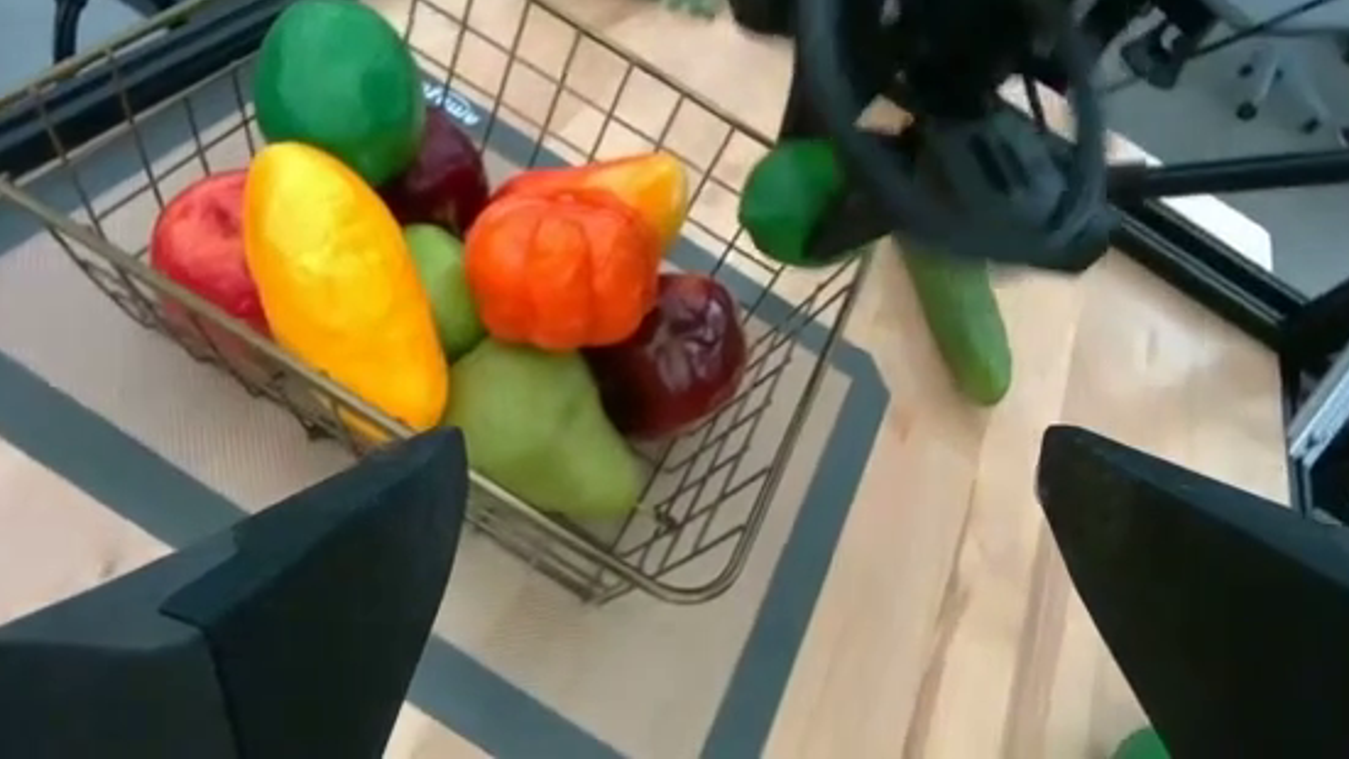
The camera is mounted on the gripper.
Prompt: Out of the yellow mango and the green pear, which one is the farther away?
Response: the green pear

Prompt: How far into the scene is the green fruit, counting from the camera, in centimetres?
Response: about 30.7 centimeters

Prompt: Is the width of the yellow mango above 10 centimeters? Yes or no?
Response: no

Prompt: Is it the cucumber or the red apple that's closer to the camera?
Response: the red apple

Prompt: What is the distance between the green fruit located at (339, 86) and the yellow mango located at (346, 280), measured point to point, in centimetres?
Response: about 9.1 centimeters

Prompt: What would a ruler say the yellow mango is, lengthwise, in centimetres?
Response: about 10.2 centimeters

